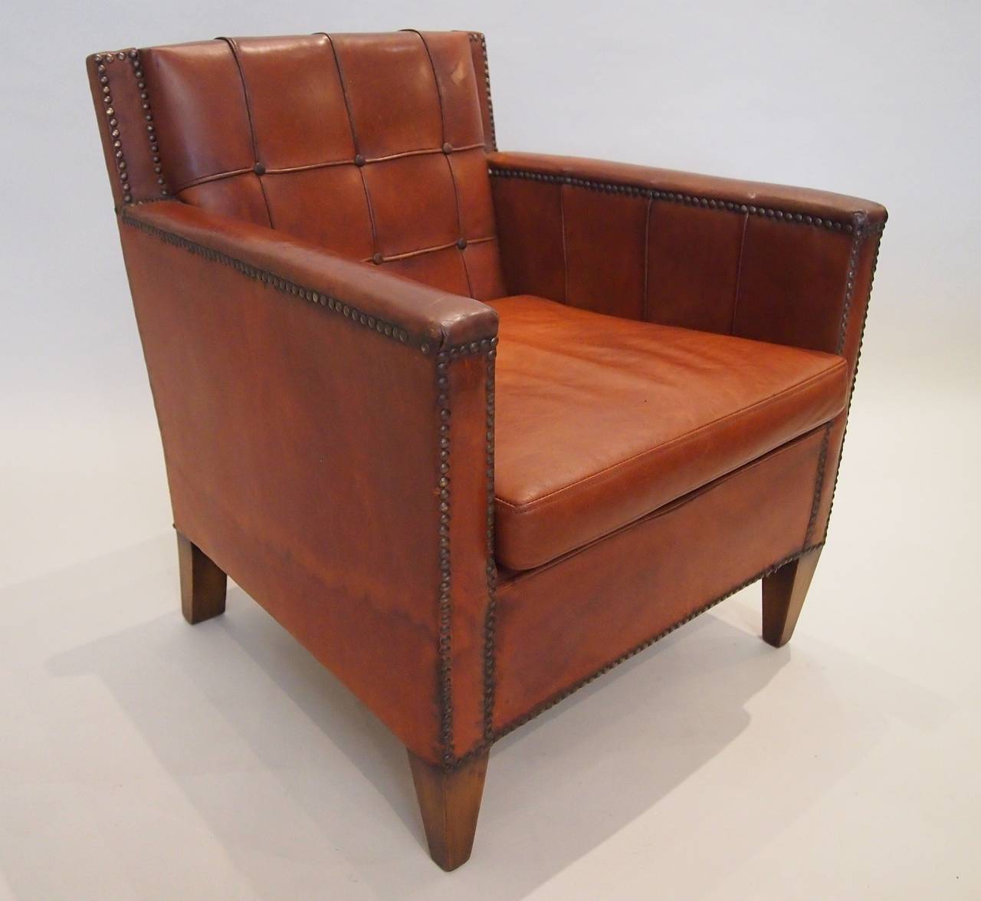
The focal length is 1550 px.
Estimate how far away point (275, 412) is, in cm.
184.0
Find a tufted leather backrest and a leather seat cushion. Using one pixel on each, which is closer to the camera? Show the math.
Tufted leather backrest: at (331, 143), depth ≈ 221.2 cm
Leather seat cushion: at (631, 419), depth ≈ 186.5 cm
Comparison: 186.5 < 221.2
Closer: leather seat cushion
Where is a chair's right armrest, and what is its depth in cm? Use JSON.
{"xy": [331, 452], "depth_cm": 176.2}
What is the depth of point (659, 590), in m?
1.955
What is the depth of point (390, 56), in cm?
226.9
